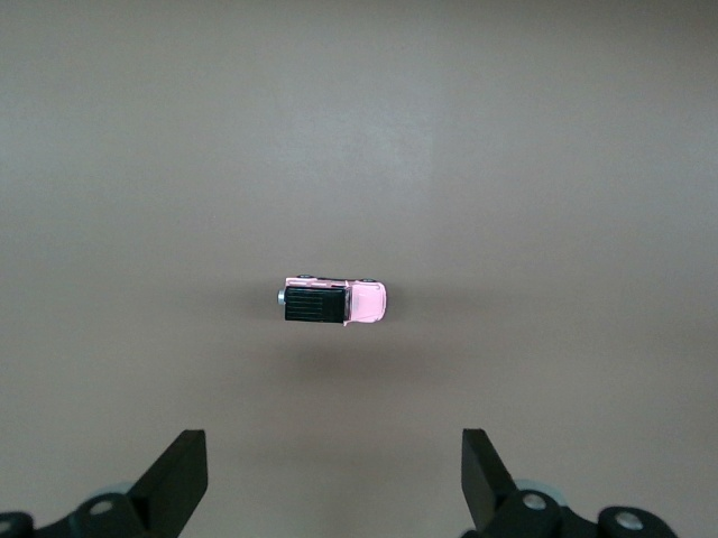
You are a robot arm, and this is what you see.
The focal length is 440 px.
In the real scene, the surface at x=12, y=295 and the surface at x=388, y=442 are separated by 54 cm, point to point.
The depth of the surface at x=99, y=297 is 57 cm.
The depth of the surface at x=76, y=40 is 53 cm.
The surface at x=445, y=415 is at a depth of 59 cm.
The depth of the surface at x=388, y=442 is 60 cm.
